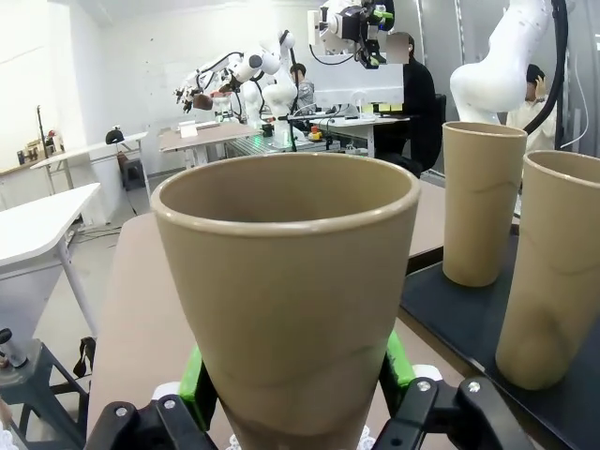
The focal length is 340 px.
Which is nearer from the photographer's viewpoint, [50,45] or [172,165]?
[50,45]

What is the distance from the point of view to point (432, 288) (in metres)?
0.32

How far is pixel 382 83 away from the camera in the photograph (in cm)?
206.0

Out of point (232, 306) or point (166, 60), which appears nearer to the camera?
point (232, 306)

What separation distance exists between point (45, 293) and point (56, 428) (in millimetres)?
1610

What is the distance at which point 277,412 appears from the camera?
0.09 m

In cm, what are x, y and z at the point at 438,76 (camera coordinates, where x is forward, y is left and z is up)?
(328.7, -155.4, 169.2)

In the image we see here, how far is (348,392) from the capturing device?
0.297 ft

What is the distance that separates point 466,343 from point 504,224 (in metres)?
0.12

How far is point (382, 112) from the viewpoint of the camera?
217.9cm

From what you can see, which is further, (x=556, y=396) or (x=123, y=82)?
(x=123, y=82)

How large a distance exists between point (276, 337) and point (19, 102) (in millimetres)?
5227

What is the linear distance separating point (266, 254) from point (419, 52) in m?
4.20

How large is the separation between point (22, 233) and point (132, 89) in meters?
4.46

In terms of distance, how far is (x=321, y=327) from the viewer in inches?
2.88

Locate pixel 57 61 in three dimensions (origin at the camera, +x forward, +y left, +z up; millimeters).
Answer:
(2448, 2377, 1655)

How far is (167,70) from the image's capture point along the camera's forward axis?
14.231 feet

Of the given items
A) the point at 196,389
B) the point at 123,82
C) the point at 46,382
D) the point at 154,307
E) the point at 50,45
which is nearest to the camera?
the point at 196,389

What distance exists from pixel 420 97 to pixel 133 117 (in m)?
3.94

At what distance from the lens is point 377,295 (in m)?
0.08

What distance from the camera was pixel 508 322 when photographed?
0.658ft

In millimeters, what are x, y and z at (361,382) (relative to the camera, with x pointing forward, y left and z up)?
(92, -19, -45)

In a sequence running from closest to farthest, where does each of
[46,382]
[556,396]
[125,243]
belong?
1. [556,396]
2. [125,243]
3. [46,382]
